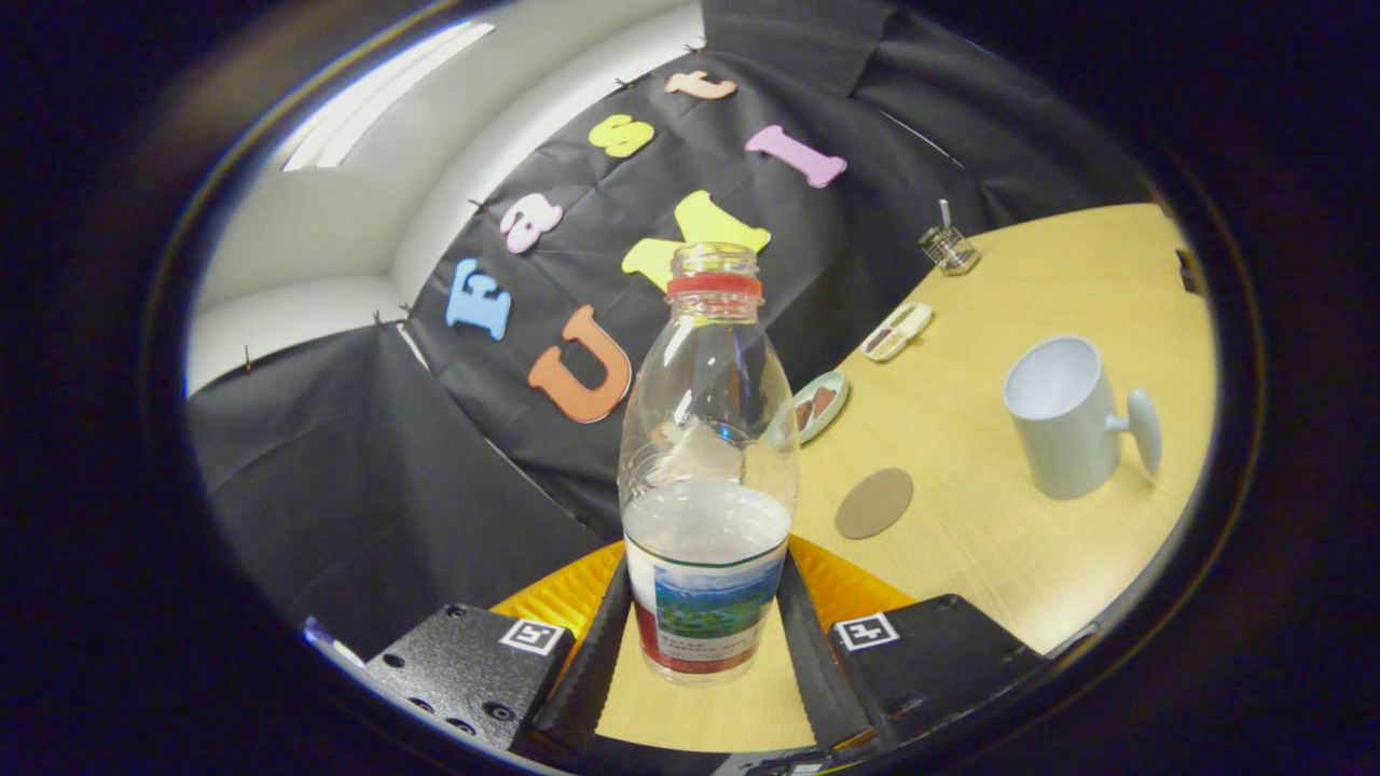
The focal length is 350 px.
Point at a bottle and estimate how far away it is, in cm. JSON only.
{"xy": [712, 443], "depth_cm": 9.3}
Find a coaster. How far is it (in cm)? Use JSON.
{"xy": [874, 504], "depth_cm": 31.6}
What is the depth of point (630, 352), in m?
0.95
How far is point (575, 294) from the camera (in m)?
0.97
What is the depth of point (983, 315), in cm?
41.5
